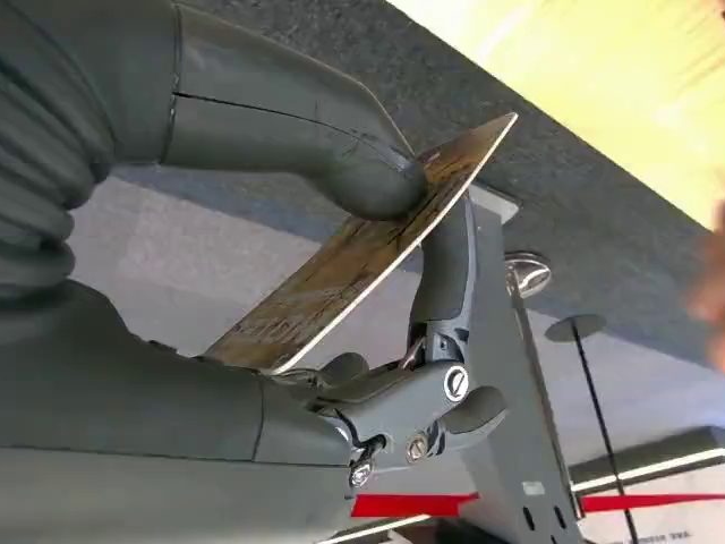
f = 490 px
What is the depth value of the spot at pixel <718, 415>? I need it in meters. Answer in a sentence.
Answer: Along the camera's viewing axis, the spot at pixel <718, 415> is 3.869 m out.
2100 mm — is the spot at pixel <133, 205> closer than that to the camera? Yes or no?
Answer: yes
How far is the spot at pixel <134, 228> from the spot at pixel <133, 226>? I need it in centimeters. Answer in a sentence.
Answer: As the crow flies, the spot at pixel <134, 228> to the spot at pixel <133, 226> is 1.0 cm.
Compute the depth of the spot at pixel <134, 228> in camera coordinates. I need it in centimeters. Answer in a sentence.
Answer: The depth of the spot at pixel <134, 228> is 161.8 cm.
